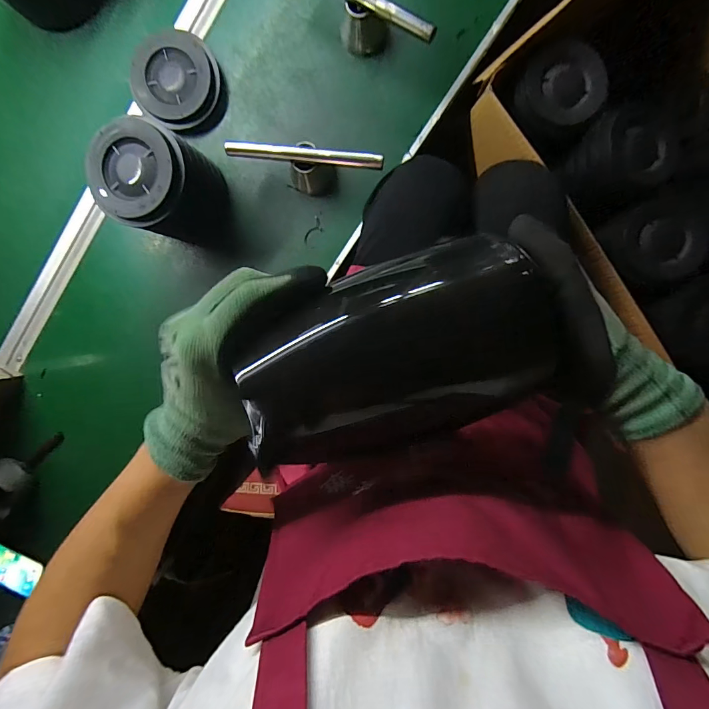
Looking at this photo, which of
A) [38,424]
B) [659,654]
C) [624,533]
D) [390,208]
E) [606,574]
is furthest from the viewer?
[38,424]

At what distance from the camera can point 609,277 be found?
0.53 meters

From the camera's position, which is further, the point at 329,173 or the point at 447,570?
the point at 329,173

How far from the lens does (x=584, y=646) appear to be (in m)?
0.18

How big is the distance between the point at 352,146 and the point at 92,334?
51.4 centimetres

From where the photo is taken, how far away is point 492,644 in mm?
185

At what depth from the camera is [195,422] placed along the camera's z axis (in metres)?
0.24

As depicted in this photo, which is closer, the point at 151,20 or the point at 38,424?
the point at 151,20

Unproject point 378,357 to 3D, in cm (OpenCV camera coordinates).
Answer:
(1.9, 0.2, 29.8)

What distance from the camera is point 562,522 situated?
0.26 meters

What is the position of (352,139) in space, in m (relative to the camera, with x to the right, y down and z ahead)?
(-0.003, -0.313, 0.563)

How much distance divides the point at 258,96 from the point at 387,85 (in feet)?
0.59

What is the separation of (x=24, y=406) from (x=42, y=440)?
0.06 m

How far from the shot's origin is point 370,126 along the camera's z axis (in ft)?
1.83

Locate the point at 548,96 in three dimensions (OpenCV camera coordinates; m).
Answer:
(0.262, -0.349, 0.523)

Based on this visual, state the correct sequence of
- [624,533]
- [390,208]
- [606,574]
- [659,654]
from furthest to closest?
1. [390,208]
2. [624,533]
3. [606,574]
4. [659,654]

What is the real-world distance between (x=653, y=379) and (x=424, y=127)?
44.4 cm

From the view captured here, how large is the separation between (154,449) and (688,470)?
13.95 inches

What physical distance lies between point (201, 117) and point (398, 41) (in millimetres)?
288

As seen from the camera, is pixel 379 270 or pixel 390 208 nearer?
pixel 379 270

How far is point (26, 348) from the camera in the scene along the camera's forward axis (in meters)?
0.61

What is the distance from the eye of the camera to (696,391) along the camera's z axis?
0.794ft

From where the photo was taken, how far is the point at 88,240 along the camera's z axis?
58.4cm
